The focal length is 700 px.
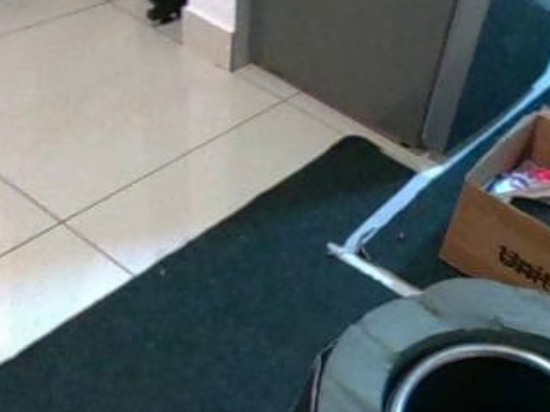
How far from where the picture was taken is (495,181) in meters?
1.185

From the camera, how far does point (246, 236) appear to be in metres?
1.167

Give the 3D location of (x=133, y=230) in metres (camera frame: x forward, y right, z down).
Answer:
(1.160, -0.223, 0.041)

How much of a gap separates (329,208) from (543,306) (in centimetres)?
117.7

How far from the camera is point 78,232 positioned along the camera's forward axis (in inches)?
45.14

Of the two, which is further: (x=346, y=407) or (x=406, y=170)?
(x=406, y=170)

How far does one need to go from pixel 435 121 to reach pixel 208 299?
580 millimetres

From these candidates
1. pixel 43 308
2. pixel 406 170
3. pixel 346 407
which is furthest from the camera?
pixel 406 170

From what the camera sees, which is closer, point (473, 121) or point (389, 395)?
point (389, 395)

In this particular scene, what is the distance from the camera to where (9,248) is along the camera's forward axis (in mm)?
1115

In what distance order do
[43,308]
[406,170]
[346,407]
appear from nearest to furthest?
[346,407], [43,308], [406,170]

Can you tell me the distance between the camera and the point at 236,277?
1095 millimetres

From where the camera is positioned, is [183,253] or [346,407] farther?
[183,253]

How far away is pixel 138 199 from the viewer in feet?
3.992

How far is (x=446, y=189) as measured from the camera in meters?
1.316

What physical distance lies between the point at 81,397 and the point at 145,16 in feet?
3.300

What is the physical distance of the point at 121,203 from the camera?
3.956 feet

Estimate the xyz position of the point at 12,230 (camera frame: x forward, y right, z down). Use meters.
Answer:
(1.139, -0.399, 0.040)

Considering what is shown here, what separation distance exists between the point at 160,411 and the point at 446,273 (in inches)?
20.07

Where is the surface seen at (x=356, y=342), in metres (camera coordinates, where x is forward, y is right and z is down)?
(0.065, 0.008, 0.013)

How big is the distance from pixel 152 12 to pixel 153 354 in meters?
0.922

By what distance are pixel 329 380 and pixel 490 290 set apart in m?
0.019

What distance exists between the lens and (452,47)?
123.0 centimetres
